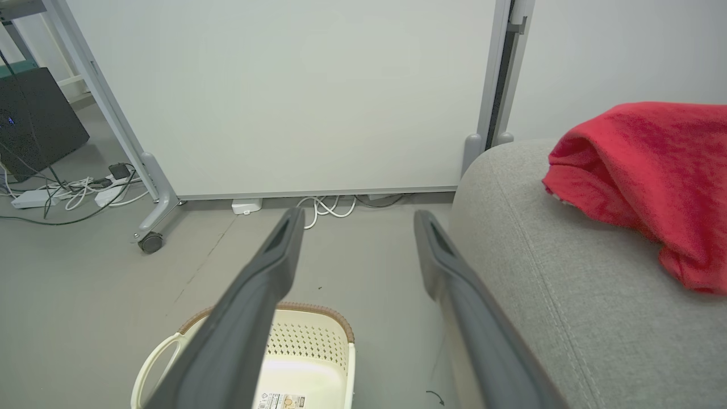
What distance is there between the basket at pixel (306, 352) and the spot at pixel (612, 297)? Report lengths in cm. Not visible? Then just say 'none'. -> Approximately 46.8cm.
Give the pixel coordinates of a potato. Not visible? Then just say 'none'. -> none
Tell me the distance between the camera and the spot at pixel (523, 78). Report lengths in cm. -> Approximately 62.9cm.
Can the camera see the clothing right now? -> Yep.
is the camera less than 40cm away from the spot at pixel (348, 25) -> Nope.
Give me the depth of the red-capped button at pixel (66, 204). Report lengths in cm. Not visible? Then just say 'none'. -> none
